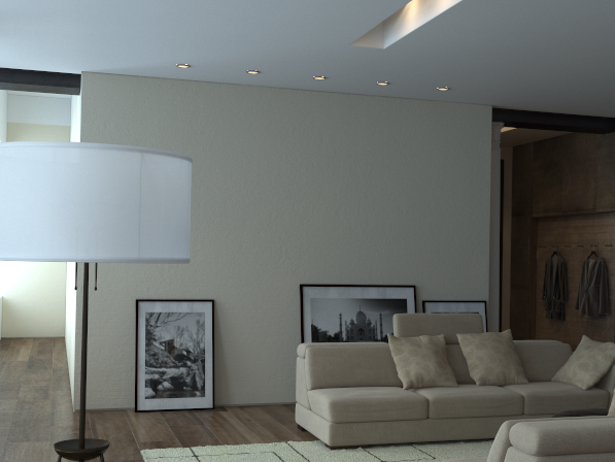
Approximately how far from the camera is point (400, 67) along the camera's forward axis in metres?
7.64

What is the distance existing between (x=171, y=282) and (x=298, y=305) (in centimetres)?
121

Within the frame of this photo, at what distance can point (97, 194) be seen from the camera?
2885 millimetres

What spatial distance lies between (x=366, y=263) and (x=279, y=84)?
6.26ft

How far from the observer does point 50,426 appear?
747cm

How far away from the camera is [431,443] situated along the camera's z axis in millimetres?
6743

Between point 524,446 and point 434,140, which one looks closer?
point 524,446

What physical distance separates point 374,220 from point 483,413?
106 inches

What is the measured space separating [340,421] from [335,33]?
2.77 meters

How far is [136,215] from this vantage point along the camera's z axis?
2943mm

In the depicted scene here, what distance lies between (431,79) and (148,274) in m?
3.08

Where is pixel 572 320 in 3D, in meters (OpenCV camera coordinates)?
(3.29, 1.11, 11.14)

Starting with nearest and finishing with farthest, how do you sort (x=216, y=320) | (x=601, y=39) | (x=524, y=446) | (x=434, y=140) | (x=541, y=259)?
(x=524, y=446) < (x=601, y=39) < (x=216, y=320) < (x=434, y=140) < (x=541, y=259)

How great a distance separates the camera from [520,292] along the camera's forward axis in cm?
1224

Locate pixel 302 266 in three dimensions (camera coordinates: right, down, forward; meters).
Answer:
(-0.05, 0.34, 8.75)

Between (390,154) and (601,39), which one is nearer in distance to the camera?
(601,39)

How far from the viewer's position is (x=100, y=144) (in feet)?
9.49

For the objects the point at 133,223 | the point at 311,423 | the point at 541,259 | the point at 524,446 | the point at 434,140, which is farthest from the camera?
the point at 541,259

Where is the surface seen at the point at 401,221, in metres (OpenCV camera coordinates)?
(0.93, -0.10, 9.02)

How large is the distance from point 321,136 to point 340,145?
0.21 metres

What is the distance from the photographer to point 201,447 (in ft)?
21.6

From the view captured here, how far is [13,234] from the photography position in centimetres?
290
